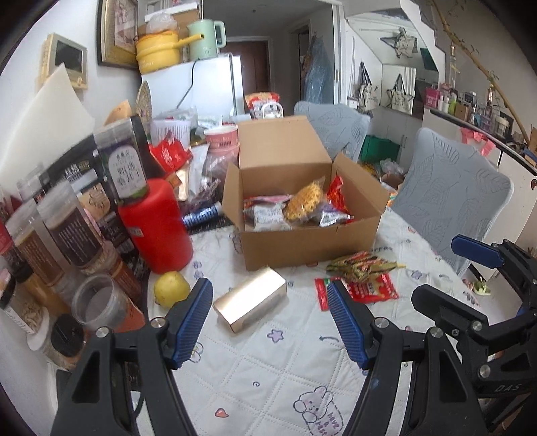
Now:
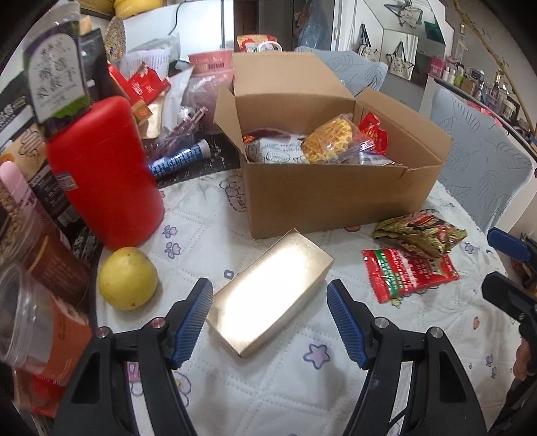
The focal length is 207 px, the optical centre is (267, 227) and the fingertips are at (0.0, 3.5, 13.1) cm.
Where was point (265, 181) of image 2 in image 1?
[249, 240]
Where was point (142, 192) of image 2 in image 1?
[180, 240]
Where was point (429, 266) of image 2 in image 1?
[367, 289]
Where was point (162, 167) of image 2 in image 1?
[190, 221]
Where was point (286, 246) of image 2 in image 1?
[262, 276]
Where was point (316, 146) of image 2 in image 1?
[294, 208]
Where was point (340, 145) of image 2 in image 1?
[309, 207]
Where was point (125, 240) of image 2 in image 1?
[170, 267]
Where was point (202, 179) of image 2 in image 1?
[217, 231]
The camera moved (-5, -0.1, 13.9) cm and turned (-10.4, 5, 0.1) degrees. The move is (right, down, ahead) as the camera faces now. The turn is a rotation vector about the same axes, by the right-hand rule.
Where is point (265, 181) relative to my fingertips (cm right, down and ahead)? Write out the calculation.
Same point in image 1: (249, 240)
Lens distortion: small
Corrected for the turn = (249, 240) rotated by (10.4, -5, -0.1) degrees = (230, 202)
Shift in x = 230 - 265 = -35 px
Pixels from centre = 230 - 267 = -37 px
Depth = (focal length × move right - pixels from centre × move ahead) / shift = (207 × (-5) - (-37) × 13.9) / (-35) = (-1035 - (-514.3)) / (-35) = -520.7 / (-35) = 14.9 cm
Right of the camera = (x - centre x) × depth / focal length = (265 - 267) × 14.9 / 207 = -0.1 cm
Down from the camera = (y - centre y) × depth / focal length = (181 - 227) × 14.9 / 207 = -3.3 cm
Offset = (right, down, depth) - fingertips = (-0.1, -3.3, 14.9) - (0.0, 3.5, 13.1) = (-0.1, -6.8, 1.8) cm
Between the fingers? no
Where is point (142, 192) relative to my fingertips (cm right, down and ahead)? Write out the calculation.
Same point in image 1: (180, 240)
Lens distortion: too large to triangulate
Estimated depth ≈ 18.4 cm
Right of the camera ≈ -12.9 cm
Down from the camera ≈ -3.6 cm
Offset = (right, down, depth) - fingertips = (-12.9, -3.6, 18.4) - (0.0, 3.5, 13.1) = (-12.9, -7.1, 5.3) cm
Between the fingers? no
